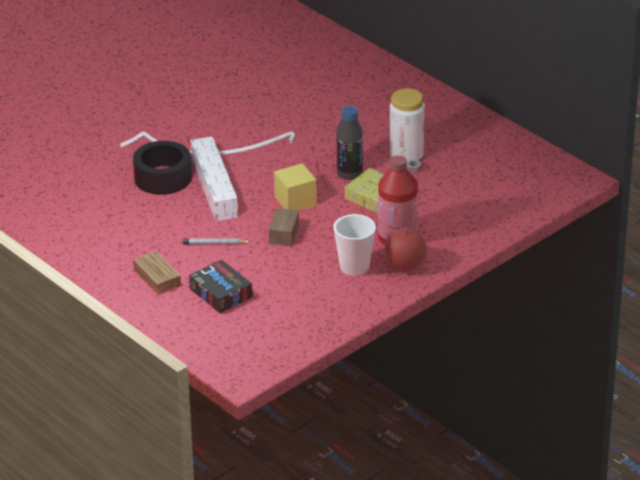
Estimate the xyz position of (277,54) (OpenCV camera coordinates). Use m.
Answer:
(-0.083, -0.364, 4.731)

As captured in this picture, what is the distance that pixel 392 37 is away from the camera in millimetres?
4703

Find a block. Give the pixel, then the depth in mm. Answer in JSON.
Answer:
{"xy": [295, 187], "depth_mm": 4278}

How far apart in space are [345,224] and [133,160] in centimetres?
44.8

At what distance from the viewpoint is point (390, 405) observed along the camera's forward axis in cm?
519.4

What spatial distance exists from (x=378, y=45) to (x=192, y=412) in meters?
0.953

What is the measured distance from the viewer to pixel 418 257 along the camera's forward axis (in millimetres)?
4133

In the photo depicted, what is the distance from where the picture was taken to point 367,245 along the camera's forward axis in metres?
4.118

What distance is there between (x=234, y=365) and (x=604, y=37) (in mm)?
895

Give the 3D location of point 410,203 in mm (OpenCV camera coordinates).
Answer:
(156, -63, 4169)

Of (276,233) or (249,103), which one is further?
(249,103)

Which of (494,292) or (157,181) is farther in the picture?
(494,292)

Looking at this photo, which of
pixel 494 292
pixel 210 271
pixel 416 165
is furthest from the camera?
pixel 494 292

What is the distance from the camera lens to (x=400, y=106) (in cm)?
435.1

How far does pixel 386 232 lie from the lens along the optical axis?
13.797ft

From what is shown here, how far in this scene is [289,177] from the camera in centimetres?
429.6

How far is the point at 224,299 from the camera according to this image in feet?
13.337

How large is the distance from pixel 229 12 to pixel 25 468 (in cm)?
109.0
